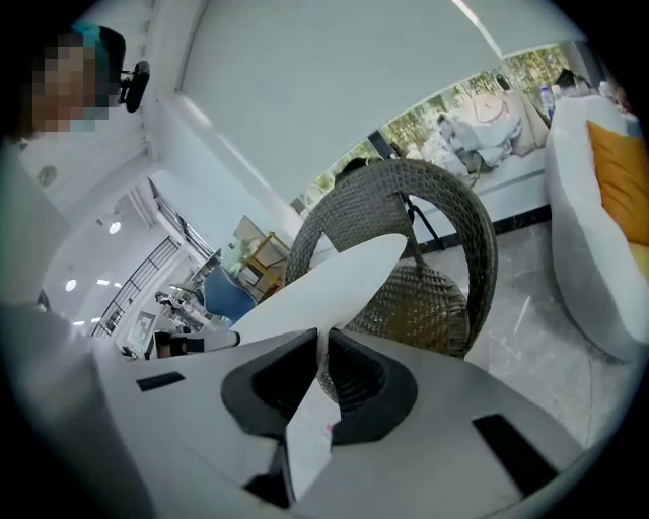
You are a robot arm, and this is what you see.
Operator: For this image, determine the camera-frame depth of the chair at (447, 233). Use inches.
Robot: ~28.0 inches
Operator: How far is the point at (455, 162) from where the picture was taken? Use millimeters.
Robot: ~453 millimeters
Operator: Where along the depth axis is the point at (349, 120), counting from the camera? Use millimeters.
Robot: ~657 millimeters
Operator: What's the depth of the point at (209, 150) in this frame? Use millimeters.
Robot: ~899 millimeters
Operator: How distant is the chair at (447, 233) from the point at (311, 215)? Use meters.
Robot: ~0.752 meters
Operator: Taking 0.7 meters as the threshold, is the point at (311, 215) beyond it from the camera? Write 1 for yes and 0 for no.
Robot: 0
